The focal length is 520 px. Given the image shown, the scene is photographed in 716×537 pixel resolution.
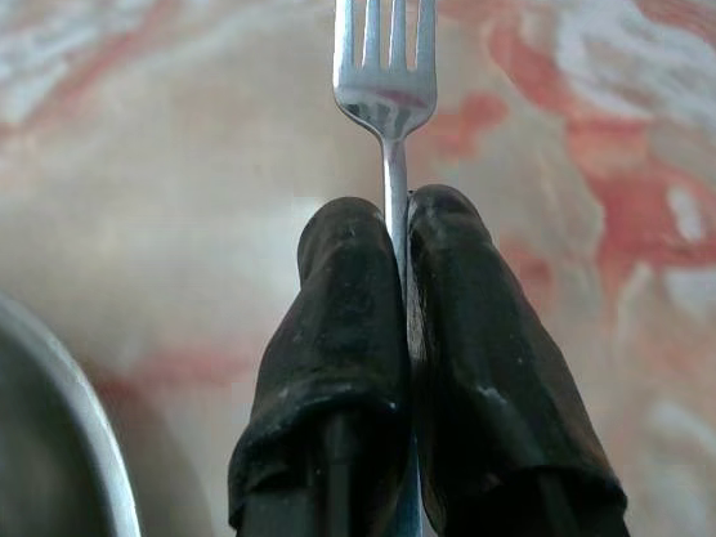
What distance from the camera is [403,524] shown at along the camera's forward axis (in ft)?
0.244

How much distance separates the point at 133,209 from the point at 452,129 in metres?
0.132

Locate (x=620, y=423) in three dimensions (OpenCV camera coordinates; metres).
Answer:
(0.081, 0.048, 0.157)

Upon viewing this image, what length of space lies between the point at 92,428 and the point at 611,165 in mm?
209

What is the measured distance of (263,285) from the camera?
17.9 centimetres

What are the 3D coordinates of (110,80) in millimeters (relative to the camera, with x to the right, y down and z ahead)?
(-109, -83, 232)

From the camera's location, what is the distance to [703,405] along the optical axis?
160 millimetres

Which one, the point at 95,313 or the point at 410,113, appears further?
the point at 95,313

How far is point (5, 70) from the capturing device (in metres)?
0.234

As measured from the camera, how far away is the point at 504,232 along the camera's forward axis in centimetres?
19.5

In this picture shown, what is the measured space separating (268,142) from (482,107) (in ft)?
0.312

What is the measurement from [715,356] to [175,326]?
0.587 feet

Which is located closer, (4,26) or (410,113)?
(410,113)

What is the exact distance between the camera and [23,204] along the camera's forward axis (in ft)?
0.643

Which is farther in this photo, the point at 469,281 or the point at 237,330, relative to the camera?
the point at 237,330

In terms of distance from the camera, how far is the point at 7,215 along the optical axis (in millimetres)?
193

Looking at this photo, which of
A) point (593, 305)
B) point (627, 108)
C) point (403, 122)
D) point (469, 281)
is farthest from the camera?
point (627, 108)

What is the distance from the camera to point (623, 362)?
0.167 m

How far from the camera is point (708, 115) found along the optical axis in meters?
0.233

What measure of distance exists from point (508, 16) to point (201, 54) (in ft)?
0.506

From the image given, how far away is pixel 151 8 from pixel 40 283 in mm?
156

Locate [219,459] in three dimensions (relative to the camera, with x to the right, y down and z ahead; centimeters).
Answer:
(-3.9, 5.4, 14.7)

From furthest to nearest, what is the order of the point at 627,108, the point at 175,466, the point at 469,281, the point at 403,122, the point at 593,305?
the point at 627,108
the point at 593,305
the point at 175,466
the point at 403,122
the point at 469,281
